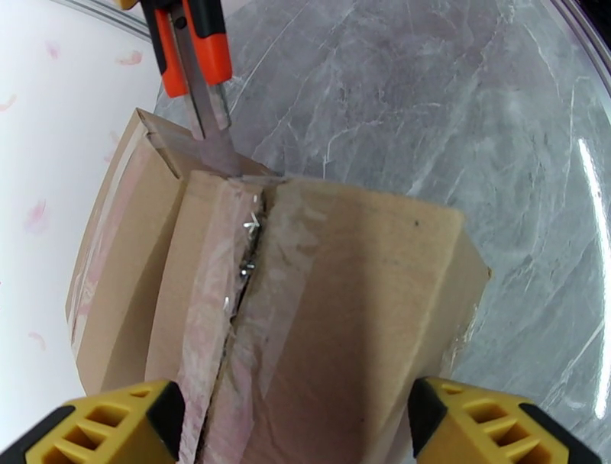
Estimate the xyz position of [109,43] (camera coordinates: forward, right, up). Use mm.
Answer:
(501, -415, 430)

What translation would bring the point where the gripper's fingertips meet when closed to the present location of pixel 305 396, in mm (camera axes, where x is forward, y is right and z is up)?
(9, 0, -5)

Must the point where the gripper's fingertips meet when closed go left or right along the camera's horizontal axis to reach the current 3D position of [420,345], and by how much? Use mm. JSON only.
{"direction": "right", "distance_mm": 33}

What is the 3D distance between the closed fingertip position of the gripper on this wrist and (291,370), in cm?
1.5

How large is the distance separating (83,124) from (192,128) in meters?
0.526

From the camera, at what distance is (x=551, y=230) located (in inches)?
7.04

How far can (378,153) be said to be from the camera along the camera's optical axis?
0.908 feet

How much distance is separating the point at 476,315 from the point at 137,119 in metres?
0.297

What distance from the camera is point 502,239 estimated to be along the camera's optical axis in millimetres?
203

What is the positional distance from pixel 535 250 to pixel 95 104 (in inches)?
27.53

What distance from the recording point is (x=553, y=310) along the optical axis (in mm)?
169

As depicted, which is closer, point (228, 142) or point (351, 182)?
point (228, 142)

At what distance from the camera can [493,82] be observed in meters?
0.215

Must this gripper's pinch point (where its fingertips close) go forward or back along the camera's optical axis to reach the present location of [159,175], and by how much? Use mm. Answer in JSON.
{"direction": "forward", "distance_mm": 79}

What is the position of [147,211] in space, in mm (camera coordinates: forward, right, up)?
(172, -88, 16)

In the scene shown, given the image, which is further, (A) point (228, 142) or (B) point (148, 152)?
(B) point (148, 152)

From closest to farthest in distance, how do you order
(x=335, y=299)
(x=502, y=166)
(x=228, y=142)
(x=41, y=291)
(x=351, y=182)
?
(x=335, y=299), (x=228, y=142), (x=502, y=166), (x=351, y=182), (x=41, y=291)

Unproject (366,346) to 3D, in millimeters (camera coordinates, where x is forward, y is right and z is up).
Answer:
(91, 21, -32)

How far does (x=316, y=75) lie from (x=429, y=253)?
317mm

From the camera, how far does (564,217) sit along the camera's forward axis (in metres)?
0.172

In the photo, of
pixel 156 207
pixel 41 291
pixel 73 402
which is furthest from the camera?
pixel 41 291

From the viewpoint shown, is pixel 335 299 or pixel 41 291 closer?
pixel 335 299

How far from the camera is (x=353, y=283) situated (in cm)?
9.7

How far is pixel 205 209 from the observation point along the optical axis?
0.473 feet

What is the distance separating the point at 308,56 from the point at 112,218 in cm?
29.5

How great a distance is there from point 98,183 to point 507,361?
0.631 m

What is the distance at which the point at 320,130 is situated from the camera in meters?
0.321
